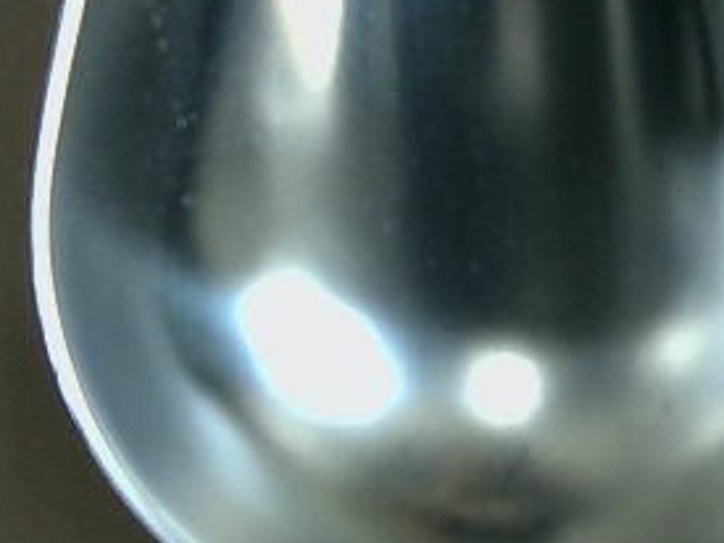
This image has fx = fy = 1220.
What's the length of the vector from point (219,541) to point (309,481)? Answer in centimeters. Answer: About 1.4 centimeters, straight-line.
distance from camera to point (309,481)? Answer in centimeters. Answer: It's 14.5 centimeters away.
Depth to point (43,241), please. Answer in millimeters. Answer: Somewhere near 138 millimeters.
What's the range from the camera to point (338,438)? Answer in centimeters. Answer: Close to 14.7 centimeters.
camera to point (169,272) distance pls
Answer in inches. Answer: Estimated at 5.8 inches.
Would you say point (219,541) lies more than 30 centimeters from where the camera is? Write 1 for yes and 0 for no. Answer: 0
